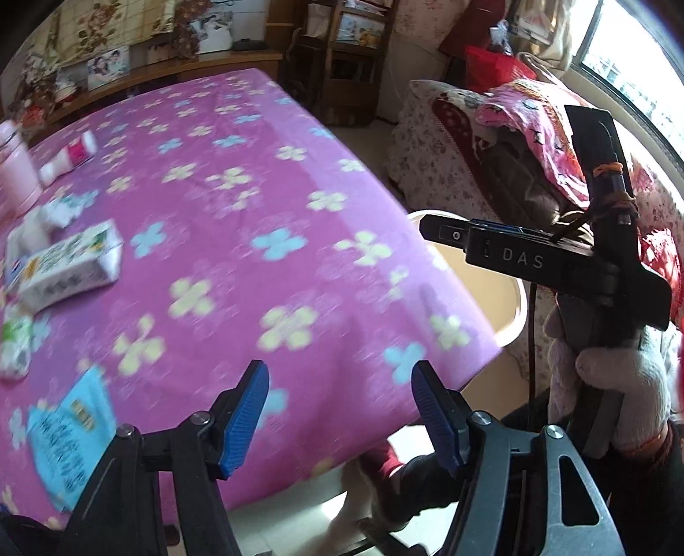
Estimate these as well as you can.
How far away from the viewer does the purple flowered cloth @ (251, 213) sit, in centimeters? 25.1 centimeters.
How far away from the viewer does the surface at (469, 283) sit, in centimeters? 51.8 centimeters.
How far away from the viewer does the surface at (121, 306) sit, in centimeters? 16.7 centimeters.
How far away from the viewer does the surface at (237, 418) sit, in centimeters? 7.5 centimeters.
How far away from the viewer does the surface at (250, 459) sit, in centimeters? 13.5 centimeters.
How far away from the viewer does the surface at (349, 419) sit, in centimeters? 16.4 centimeters.
